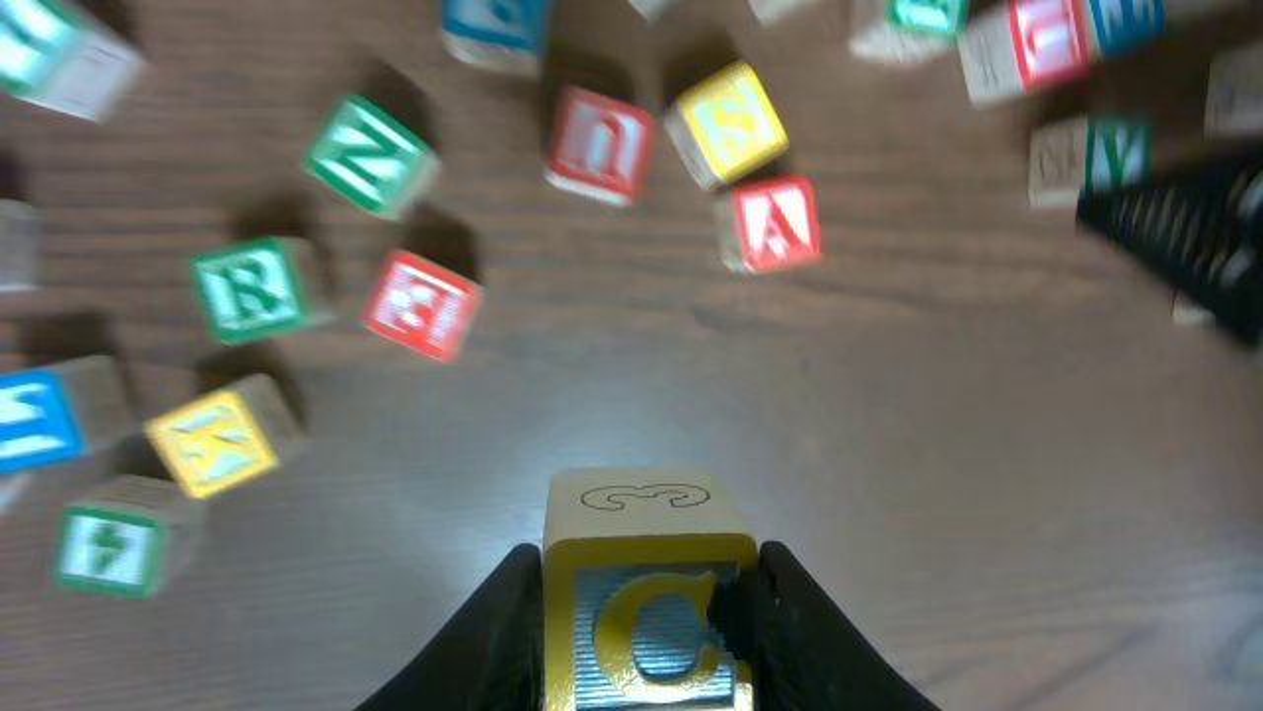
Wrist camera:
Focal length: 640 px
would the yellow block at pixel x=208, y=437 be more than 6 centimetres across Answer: No.
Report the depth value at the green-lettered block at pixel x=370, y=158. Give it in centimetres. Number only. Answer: 20.9
